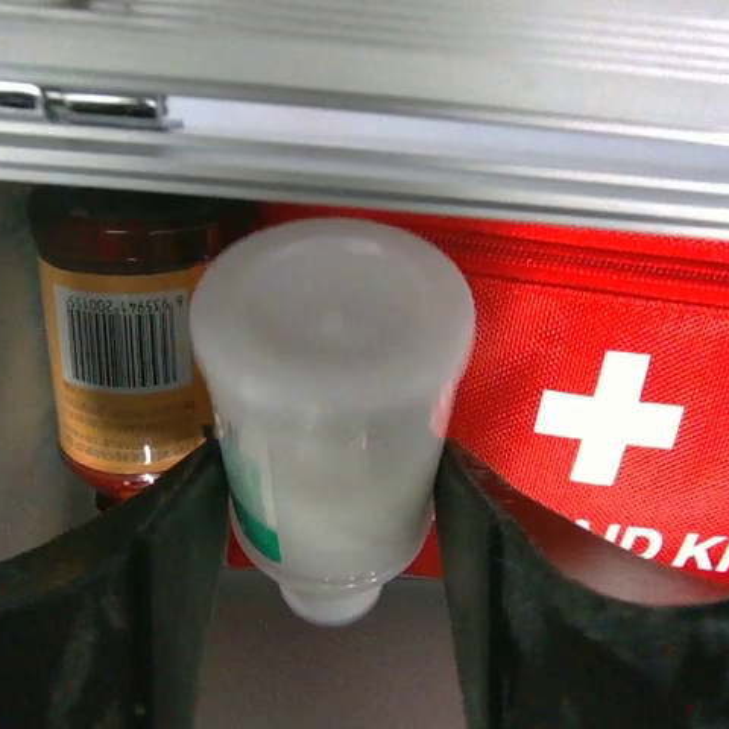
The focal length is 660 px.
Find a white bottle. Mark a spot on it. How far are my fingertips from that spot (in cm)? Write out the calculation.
Where the fingertips would meet: at (330, 453), depth ≈ 14.9 cm
White bottle: at (330, 307), depth ≈ 11.4 cm
Forward = object depth - fingertip depth = 11.4 - 14.9 = -3.5 cm
Right of the fingertips ≈ 0.0 cm
Down from the fingertips ≈ -2.9 cm
Total distance = sqrt(forward^2 + right^2 + down^2) = sqrt((-3.5)^2 + 0.0^2 + (-2.9)^2) = 4.5 cm
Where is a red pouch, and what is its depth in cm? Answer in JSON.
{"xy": [700, 394], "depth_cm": 16.8}
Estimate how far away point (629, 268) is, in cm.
15.5
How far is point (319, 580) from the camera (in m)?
0.139
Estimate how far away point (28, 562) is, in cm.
8.2
